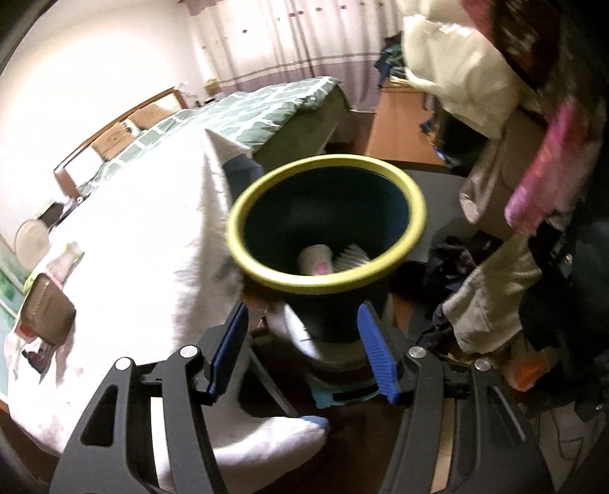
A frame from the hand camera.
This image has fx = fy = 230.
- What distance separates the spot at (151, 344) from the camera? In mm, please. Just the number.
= 132
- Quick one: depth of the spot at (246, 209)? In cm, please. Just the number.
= 31.0
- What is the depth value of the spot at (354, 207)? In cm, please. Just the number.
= 37.4
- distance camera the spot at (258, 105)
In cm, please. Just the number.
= 138.3
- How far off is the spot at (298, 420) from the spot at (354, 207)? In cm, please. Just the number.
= 31.6
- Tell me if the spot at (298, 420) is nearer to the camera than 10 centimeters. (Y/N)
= N.
